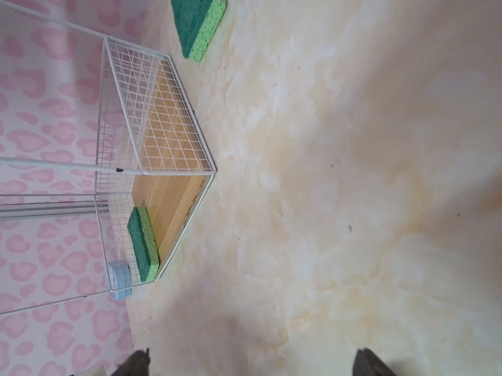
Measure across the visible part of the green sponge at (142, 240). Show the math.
Physical size ≈ 12.8 cm
Edge pixels: (134, 208), (152, 280)
Apparent size = √((152 - 134)² + (280 - 208)²) = 74 px
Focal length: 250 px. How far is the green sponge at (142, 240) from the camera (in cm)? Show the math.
Distance = focal length · physical size / apparent size = 250 · 12.8 / 74 = 43.2 cm
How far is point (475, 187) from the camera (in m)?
0.113
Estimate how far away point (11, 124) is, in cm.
54.8
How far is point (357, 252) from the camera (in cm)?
16.0
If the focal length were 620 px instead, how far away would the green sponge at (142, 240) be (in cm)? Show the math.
Distance = focal length · physical size / apparent size = 620 · 12.8 / 74 = 107.2 cm
